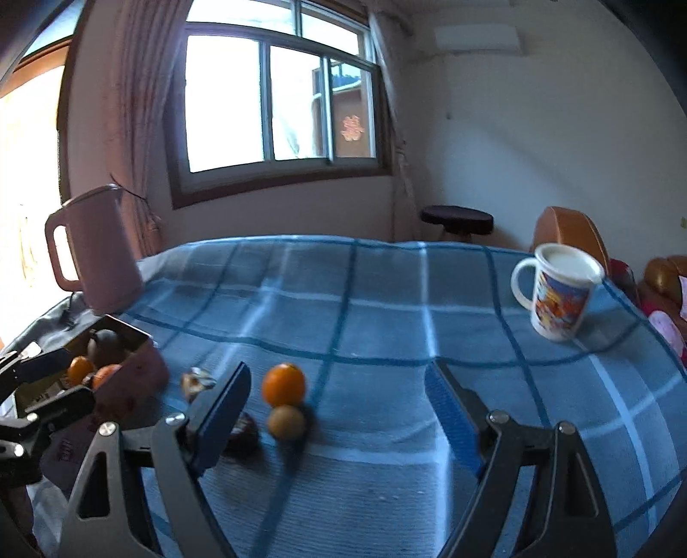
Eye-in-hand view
Operator: Compare the depth of point column 212, row 424 and point column 185, row 352. Which is farther?
Robot: Point column 185, row 352
Operator: Does point column 543, row 235 or point column 298, row 353 sit farther from the camera?
Robot: Point column 543, row 235
Operator: Checking: how far is point column 338, row 337 from my camera right now?
Robot: 28.4 centimetres
Operator: Which is at less depth: point column 504, row 254 or point column 279, row 109?
Robot: Point column 504, row 254
